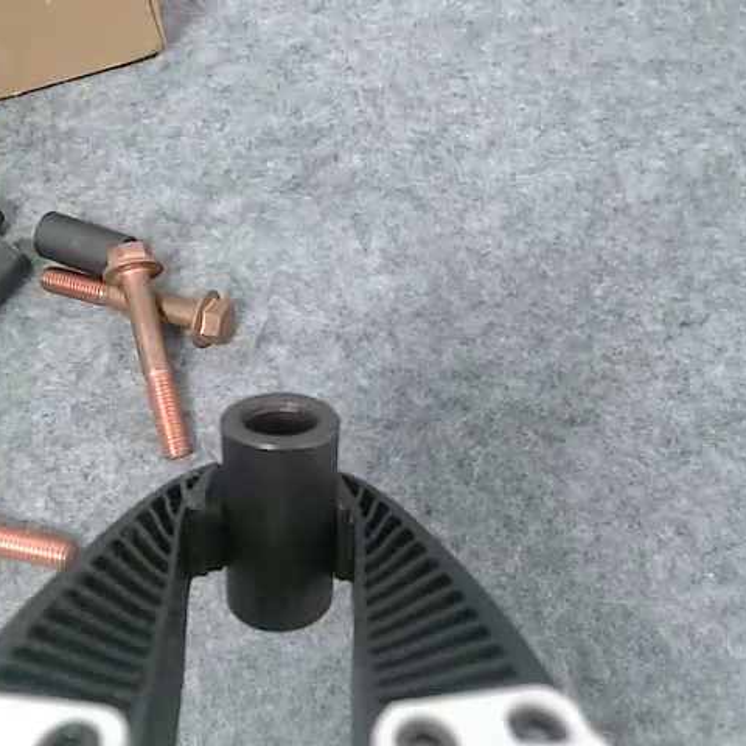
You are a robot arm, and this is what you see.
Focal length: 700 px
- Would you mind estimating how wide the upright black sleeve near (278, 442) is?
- 2.1 cm
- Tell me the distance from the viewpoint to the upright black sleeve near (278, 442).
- 11.5 cm
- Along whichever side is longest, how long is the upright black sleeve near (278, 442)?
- 4.3 cm
